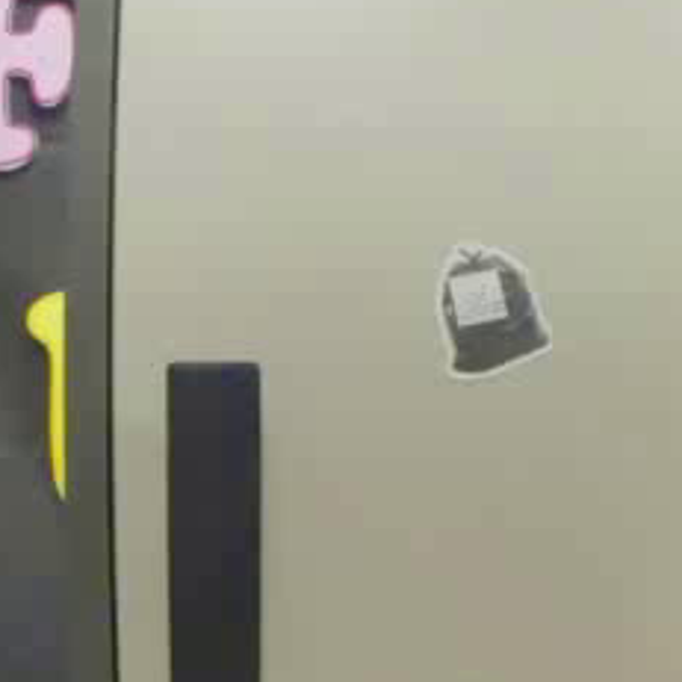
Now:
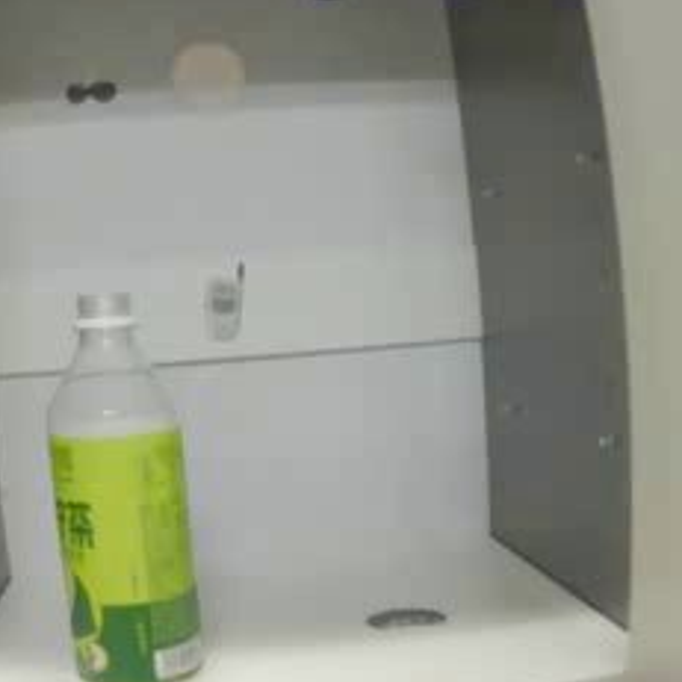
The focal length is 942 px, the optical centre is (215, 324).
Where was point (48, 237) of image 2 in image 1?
hidden
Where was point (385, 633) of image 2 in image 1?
out of view
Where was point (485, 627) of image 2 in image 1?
out of view
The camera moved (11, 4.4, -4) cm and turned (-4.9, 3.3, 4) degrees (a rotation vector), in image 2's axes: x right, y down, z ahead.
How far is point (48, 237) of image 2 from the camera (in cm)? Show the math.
In image 1: hidden, so can't triangulate
Estimated depth ≈ 68.8 cm
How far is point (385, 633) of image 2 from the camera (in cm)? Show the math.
In image 1: out of view, so can't triangulate
Estimated depth ≈ 51.8 cm
